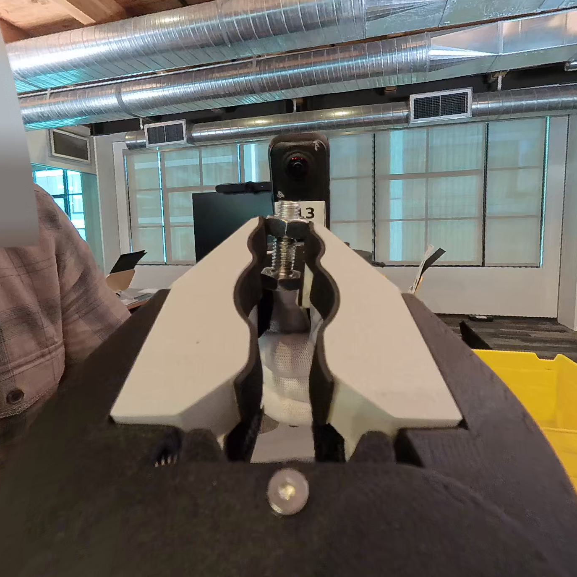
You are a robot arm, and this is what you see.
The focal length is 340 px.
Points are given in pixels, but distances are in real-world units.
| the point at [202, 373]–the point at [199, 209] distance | 443.1 cm |
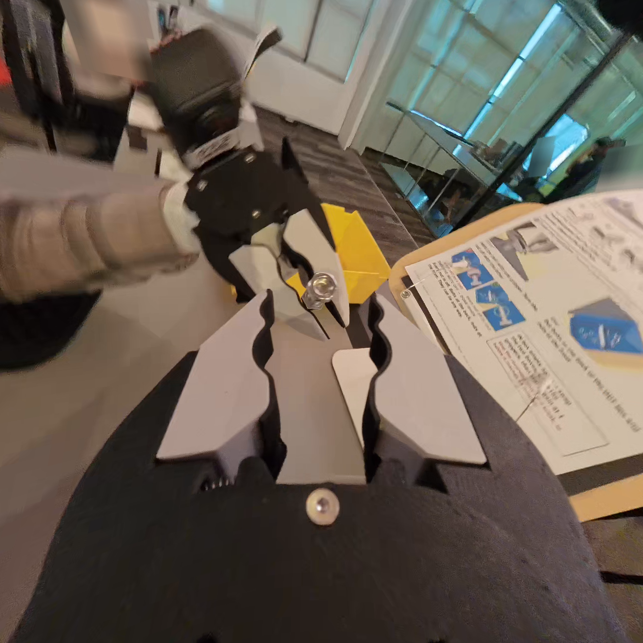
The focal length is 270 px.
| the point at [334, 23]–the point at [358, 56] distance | 51.6 cm |
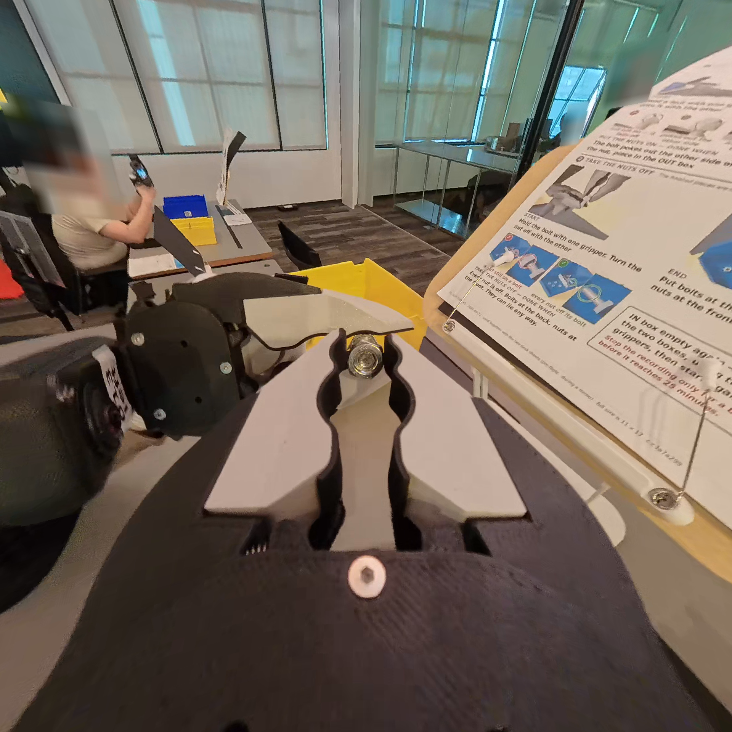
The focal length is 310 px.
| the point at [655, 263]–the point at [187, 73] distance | 534.9 cm |
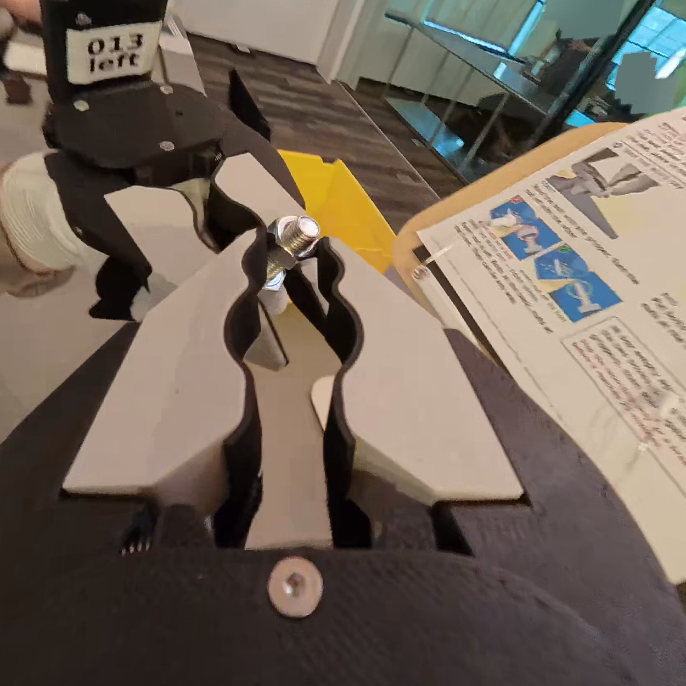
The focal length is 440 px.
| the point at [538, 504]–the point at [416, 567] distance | 2.3 cm |
